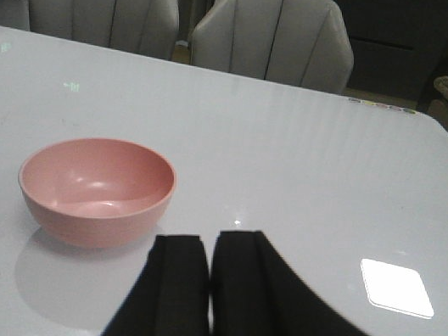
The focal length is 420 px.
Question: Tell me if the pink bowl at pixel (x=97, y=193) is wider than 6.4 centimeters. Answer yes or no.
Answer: Yes

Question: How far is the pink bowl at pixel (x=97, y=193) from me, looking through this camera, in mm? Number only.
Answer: 410

